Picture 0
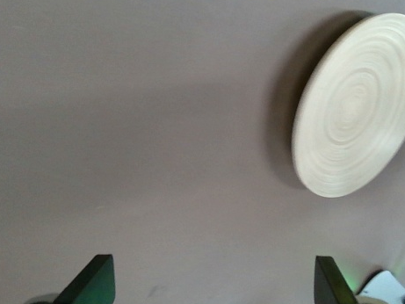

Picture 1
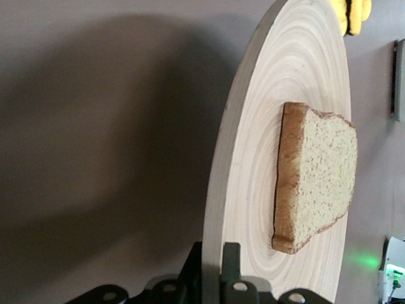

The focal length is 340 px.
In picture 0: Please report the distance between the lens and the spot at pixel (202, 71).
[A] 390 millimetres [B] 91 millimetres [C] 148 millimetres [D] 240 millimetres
[A] 390 millimetres
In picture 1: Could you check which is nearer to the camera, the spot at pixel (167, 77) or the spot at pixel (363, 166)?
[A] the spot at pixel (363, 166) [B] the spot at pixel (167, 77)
[B] the spot at pixel (167, 77)
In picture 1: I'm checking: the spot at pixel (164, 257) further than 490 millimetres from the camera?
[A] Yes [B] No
[B] No
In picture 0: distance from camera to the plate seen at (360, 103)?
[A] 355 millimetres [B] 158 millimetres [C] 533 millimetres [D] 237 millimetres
[C] 533 millimetres
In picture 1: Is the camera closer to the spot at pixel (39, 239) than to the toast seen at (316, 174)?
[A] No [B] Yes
[B] Yes
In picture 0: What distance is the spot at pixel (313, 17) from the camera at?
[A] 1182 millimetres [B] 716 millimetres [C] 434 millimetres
[C] 434 millimetres
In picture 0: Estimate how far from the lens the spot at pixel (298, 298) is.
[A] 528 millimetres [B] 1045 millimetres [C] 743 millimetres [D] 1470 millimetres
[C] 743 millimetres
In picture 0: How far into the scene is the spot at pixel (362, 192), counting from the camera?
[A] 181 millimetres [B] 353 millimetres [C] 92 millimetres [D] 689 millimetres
[D] 689 millimetres
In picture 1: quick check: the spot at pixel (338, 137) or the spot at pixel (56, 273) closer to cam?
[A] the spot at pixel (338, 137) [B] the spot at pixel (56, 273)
[B] the spot at pixel (56, 273)
